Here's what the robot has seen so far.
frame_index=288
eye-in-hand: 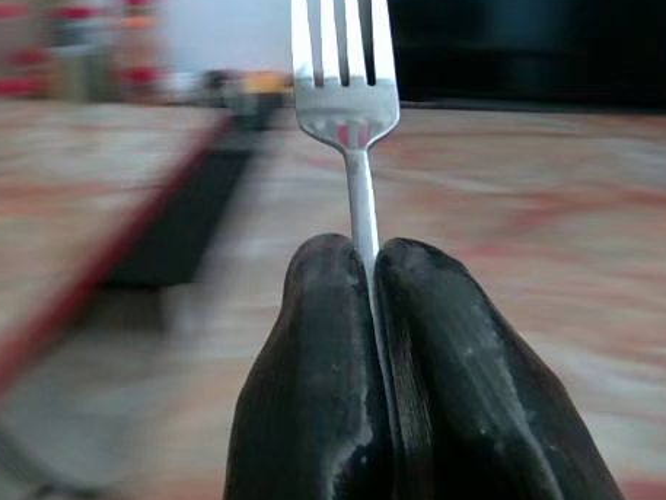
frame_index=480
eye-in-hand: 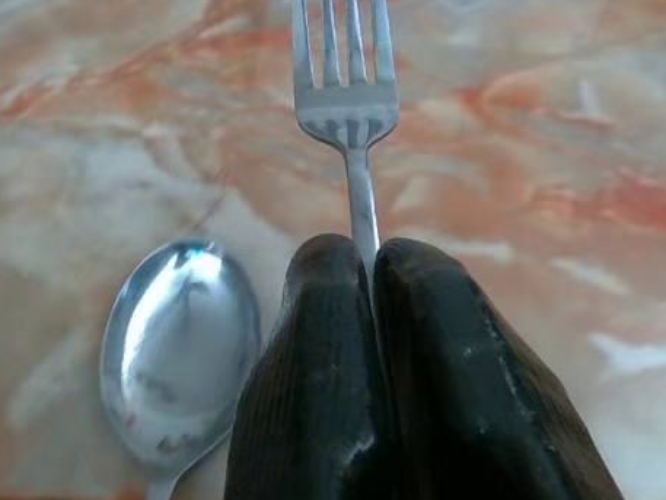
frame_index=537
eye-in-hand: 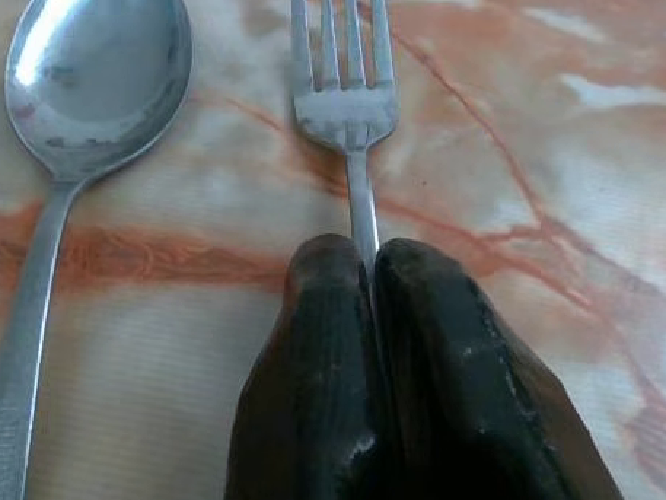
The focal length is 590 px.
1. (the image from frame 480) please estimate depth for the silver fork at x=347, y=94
The depth is 14 cm.
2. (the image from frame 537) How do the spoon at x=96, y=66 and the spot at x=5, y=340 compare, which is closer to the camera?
The spot at x=5, y=340.
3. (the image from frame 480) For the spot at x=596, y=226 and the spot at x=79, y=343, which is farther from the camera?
The spot at x=596, y=226 is the more distant one.
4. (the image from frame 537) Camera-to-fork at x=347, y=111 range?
Around 14 cm.
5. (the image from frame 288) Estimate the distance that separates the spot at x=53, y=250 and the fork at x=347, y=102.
approx 39 cm
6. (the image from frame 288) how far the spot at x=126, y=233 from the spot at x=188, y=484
My estimate is 28 cm.
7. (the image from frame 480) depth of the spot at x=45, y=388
Depth: 15 cm.
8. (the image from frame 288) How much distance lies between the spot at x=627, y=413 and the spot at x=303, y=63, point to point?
I'd say 23 cm.
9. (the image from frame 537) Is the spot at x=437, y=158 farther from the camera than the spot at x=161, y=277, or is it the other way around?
The spot at x=437, y=158.
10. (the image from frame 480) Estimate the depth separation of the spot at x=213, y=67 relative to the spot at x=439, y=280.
About 19 cm.
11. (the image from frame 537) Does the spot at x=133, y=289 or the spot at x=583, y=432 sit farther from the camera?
Probably the spot at x=133, y=289.
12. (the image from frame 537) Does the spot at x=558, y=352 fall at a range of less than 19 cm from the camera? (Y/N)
Y.
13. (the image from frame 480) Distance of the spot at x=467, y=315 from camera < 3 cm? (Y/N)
N.
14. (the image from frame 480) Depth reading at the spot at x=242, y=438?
Its depth is about 6 cm.
